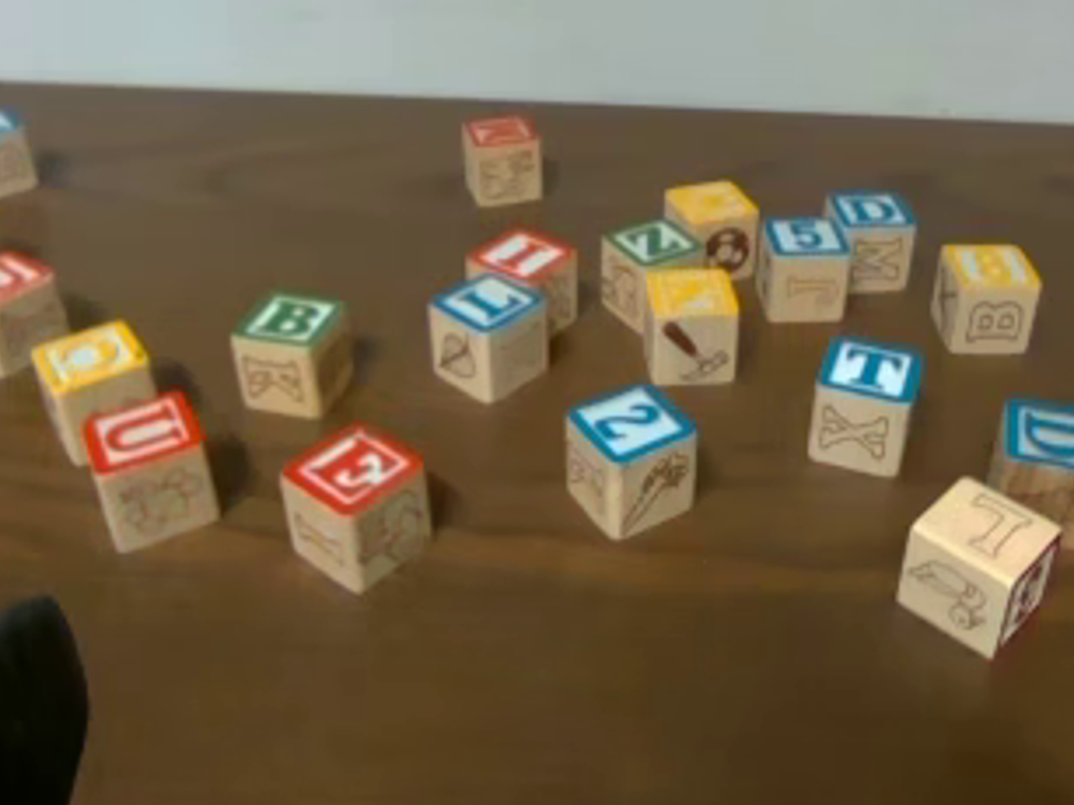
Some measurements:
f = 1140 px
Edge to edge, the red-lettered cube at (355, 484) spans 4.4 cm.
A grasp on the blue-lettered cube at (627, 449) requires a jaw opening of about 3.8 cm.
The segment joining the red-lettered cube at (355, 484) and the blue-lettered cube at (627, 449) has a length of 7.7 cm.
